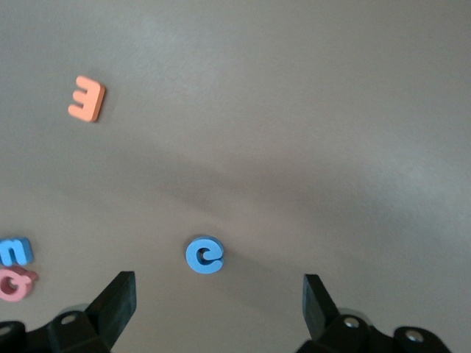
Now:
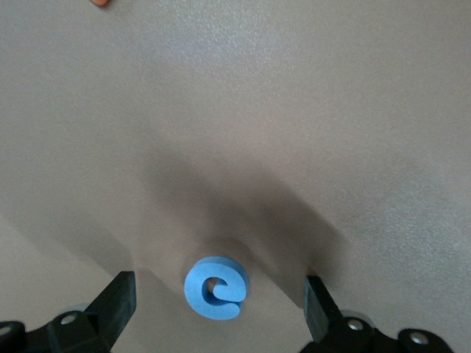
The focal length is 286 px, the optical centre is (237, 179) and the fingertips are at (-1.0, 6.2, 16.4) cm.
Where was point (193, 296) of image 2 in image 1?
[192, 259]
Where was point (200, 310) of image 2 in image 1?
[196, 268]
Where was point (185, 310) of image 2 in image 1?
[186, 269]
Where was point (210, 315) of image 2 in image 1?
[203, 270]
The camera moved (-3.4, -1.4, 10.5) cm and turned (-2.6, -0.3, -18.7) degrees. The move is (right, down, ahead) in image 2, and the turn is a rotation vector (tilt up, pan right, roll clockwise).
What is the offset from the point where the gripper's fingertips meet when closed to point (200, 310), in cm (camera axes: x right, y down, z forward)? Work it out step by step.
In image 1: (196, 268)
Lens distortion: small
Corrected for the turn = (196, 268) rotated by (2.6, 0.3, 18.7) degrees = (174, 237)
Shift in y = 237 − 310 = -73 px
Pixels from centre = 237 − 179 = 58 px
Depth = (focal length × move down − pixels from centre × move ahead) ÷ shift = (286 × (-1.4) − 58 × 10.5) ÷ (-73) = (-400.4 − 609) ÷ (-73) = -1009.4 ÷ (-73) = 13.8 cm
Right of the camera = (x − centre x) × depth ÷ focal length = (200 − 237) × 13.8 ÷ 286 = -1.8 cm
Down from the camera = (y − centre y) × depth ÷ focal length = (310 − 179) × 13.8 ÷ 286 = 6.3 cm
Offset = (right, down, depth) − fingertips = (-1.8, 6.3, 13.8) − (-1.0, 6.2, 16.4) = (-0.8, 0.1, -2.6) cm
Between the fingers? maybe
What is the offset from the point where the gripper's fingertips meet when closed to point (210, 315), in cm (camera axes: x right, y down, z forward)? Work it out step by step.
In image 1: (203, 270)
Lens distortion: small
Corrected for the turn = (203, 270) rotated by (2.6, 0.3, 18.7) degrees = (180, 241)
Shift in y = 241 − 315 = -74 px
Pixels from centre = 241 − 179 = 62 px
Depth = (focal length × move down − pixels from centre × move ahead) ÷ shift = (286 × (-1.4) − 62 × 10.5) ÷ (-74) = (-400.4 − 651) ÷ (-74) = -1051.4 ÷ (-74) = 14.2 cm
Right of the camera = (x − centre x) × depth ÷ focal length = (210 − 237) × 14.2 ÷ 286 = -1.3 cm
Down from the camera = (y − centre y) × depth ÷ focal length = (315 − 179) × 14.2 ÷ 286 = 6.8 cm
Offset = (right, down, depth) − fingertips = (-1.3, 6.8, 14.2) − (-1.0, 6.2, 16.4) = (-0.3, 0.6, -2.2) cm
Between the fingers? yes
